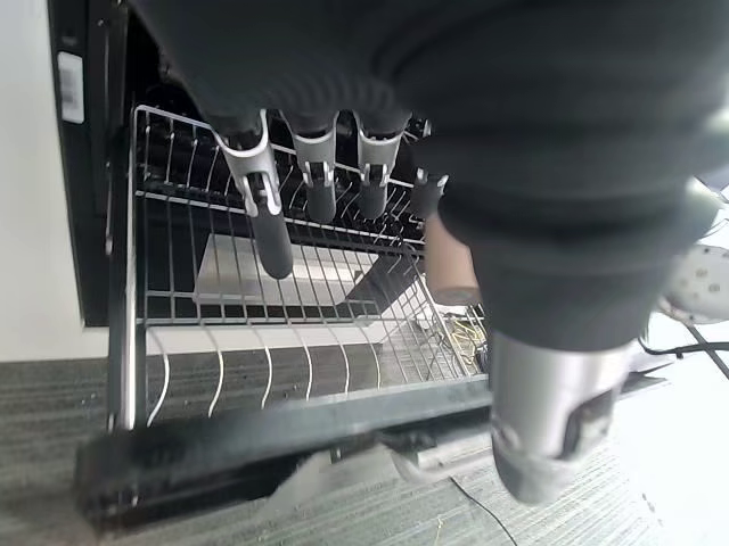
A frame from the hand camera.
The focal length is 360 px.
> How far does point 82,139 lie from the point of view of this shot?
0.33 m.
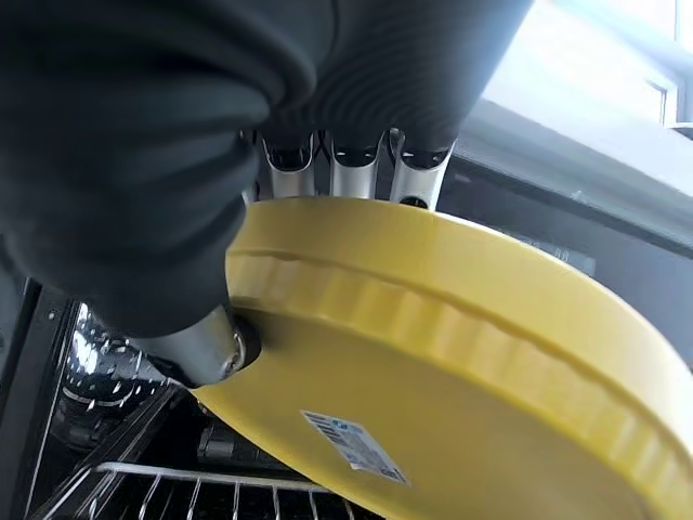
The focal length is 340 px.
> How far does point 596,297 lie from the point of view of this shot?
0.08 m.
